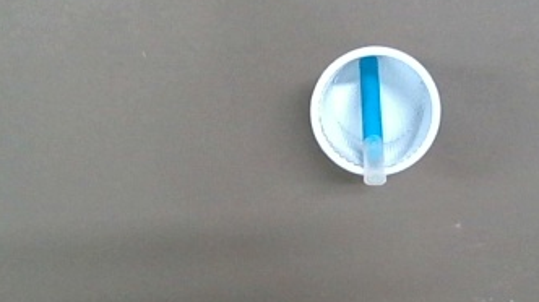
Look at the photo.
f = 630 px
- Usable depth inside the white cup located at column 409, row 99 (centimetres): 9.8
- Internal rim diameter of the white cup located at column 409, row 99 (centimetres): 8.1
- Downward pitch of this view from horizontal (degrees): 77
